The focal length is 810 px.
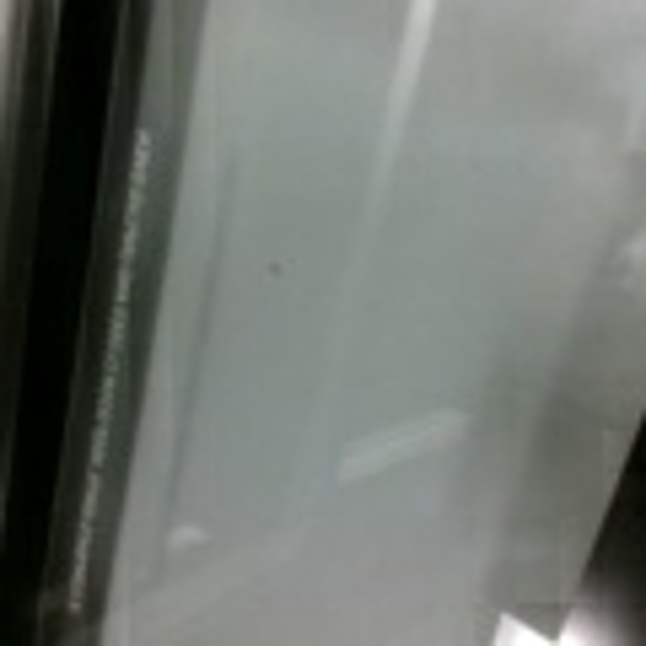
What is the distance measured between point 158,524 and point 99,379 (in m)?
0.061

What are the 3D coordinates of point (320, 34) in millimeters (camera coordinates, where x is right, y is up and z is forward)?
(-7, 73, 192)

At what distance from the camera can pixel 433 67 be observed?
184 millimetres

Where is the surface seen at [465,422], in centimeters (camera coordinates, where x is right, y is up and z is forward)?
(2.9, -1.8, 20.0)

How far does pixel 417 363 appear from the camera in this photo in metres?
0.202

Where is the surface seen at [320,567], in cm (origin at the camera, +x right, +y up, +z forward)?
(-0.8, -6.1, 22.7)

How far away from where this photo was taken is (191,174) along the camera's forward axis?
21.4 centimetres

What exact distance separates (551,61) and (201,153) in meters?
0.090

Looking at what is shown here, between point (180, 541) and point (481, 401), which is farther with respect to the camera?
point (180, 541)

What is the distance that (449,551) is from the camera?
210 millimetres

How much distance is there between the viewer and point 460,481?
205mm

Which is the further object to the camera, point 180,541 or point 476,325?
point 180,541

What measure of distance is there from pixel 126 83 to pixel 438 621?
0.158 metres

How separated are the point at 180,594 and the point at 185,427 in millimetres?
54

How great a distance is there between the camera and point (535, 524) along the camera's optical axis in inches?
7.85

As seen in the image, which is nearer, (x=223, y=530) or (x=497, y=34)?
(x=497, y=34)

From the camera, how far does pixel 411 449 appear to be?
208mm

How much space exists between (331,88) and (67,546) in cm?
13.8

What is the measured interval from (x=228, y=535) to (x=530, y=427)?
95 millimetres

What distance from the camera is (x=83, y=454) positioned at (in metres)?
0.212

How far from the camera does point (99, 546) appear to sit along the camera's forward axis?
0.837 feet
